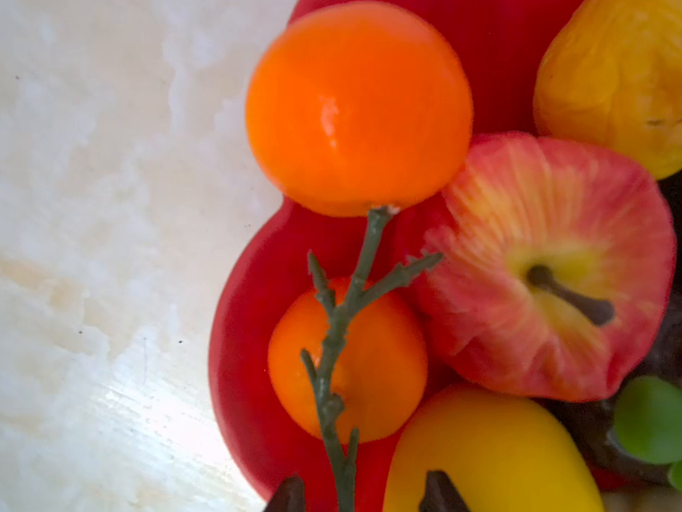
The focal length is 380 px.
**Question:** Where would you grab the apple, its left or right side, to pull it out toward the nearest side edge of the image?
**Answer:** Right

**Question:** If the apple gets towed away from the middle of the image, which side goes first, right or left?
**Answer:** Right

